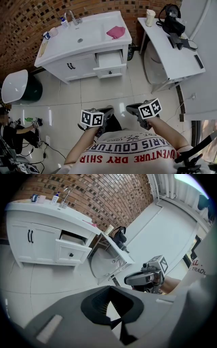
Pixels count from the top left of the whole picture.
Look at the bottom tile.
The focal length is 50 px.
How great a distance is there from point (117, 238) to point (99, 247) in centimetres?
53.6

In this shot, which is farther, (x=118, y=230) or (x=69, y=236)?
(x=118, y=230)

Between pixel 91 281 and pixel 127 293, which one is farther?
pixel 91 281

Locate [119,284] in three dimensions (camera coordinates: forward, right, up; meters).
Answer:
(1.179, 0.235, -0.595)

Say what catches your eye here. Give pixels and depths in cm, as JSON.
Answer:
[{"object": "drawer", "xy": [72, 250], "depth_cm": 36.1}]

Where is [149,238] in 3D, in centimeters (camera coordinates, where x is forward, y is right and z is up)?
(90.8, 85.7, 45.7)

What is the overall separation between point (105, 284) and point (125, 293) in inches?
43.91

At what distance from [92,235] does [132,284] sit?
22.47 inches

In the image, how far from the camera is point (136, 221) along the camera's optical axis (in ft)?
3.649

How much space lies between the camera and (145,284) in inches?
5.56

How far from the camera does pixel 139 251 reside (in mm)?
1015

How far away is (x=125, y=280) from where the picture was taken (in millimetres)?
172

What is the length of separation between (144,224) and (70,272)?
1.907 meters

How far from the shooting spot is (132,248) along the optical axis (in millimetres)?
1108

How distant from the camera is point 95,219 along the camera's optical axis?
2.521ft

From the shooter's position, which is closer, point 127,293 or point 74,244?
point 127,293

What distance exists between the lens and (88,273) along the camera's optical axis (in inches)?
38.96

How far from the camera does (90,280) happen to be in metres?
0.903
